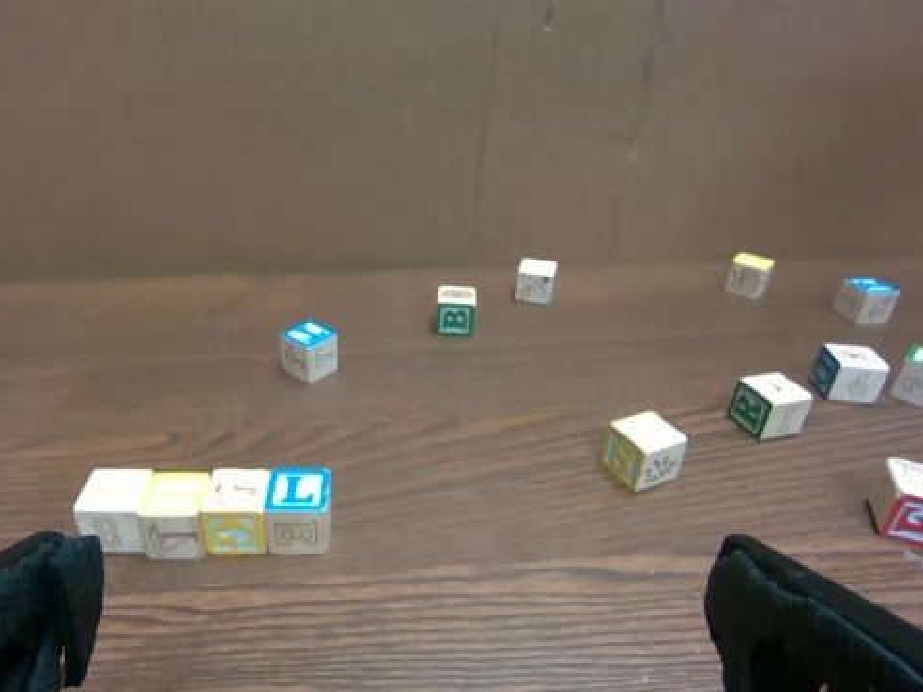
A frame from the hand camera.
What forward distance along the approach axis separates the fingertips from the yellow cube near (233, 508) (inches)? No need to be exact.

6 inches.

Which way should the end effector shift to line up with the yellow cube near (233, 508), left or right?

Left.

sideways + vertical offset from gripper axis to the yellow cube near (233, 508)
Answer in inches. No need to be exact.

3 inches left, 5 inches down.

